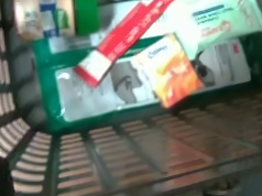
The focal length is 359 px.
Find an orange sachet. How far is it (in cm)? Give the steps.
Location: (172, 69)
Endpoints: (151, 45), (183, 96)
Size in the image = sqrt((183 - 151)**2 + (96 - 45)**2) = 60 px
Real size ~ 7.1 cm
Depth = focal length * real size / size in the image = 359 * 7.1 / 60 = 42.5 cm
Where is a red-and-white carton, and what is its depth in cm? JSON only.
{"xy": [128, 35], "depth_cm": 42.9}
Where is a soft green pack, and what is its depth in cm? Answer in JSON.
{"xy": [227, 16], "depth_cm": 46.1}
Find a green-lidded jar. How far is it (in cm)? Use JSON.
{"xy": [54, 6], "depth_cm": 36.4}
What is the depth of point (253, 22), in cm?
47.6
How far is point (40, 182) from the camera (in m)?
0.244
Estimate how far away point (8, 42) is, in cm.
40.2
